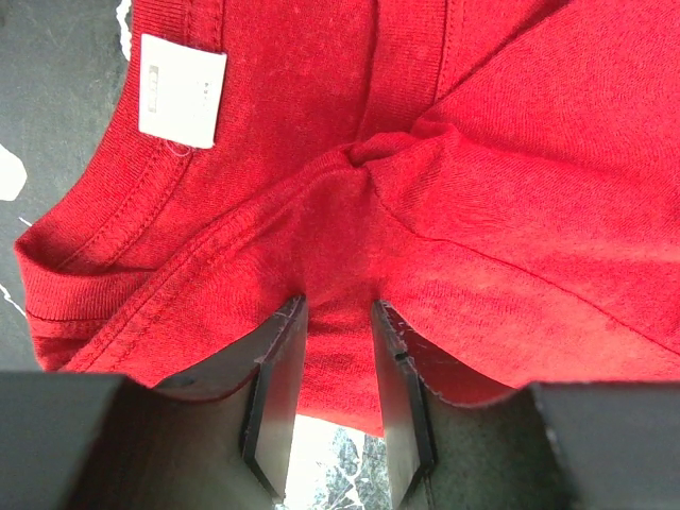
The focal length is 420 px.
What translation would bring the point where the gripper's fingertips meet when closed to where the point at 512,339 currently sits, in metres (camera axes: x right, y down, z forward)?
(0.068, 0.012, 0.010)

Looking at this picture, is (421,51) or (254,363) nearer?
(254,363)

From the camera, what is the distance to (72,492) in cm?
3.3

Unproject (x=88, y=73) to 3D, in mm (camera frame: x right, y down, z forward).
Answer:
(-71, -52, 115)

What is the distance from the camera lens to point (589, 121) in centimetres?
12.5

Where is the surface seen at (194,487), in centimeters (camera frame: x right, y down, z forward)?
(-2.1, 3.2, 5.8)

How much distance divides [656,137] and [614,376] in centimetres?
10.0

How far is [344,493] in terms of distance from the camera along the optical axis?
7.77 inches

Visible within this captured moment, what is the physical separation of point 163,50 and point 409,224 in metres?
0.08

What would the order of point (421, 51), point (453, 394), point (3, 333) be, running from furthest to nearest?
point (3, 333) → point (421, 51) → point (453, 394)

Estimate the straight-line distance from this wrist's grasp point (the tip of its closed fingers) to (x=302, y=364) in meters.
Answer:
0.02

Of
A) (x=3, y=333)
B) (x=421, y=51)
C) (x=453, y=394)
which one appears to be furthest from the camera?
(x=3, y=333)

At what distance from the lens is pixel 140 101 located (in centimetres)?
11.3

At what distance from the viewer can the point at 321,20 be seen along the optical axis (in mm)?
111

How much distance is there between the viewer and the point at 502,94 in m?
0.12

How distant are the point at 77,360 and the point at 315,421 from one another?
9.3 cm

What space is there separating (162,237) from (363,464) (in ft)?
0.45

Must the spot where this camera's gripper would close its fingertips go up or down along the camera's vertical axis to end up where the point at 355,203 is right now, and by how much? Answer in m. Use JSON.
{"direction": "up", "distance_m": 0.036}

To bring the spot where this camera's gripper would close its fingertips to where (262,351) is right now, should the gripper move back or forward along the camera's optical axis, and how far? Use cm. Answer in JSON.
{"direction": "back", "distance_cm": 5.2}

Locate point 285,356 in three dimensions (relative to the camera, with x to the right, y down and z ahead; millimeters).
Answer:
(-16, 27, 116)

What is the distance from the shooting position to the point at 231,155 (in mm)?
122

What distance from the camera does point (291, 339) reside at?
0.411 ft

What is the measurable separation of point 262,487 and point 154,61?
0.11m

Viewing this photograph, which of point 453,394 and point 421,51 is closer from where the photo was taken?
point 453,394

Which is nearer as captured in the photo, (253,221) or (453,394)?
(453,394)

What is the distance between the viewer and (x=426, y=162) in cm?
12.1

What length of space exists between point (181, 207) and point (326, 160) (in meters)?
0.05
